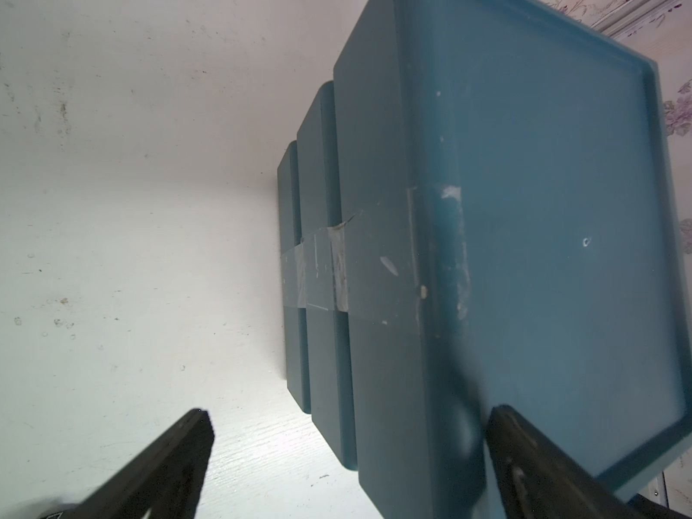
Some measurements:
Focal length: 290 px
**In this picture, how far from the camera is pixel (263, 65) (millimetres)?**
about 310 mm

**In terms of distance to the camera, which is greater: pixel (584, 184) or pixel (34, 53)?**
pixel (34, 53)

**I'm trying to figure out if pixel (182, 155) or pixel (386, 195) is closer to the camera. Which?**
pixel (386, 195)

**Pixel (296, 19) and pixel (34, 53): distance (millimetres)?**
about 238 mm

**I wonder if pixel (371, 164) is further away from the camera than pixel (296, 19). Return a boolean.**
false

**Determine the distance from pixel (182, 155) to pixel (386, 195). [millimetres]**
about 239 mm

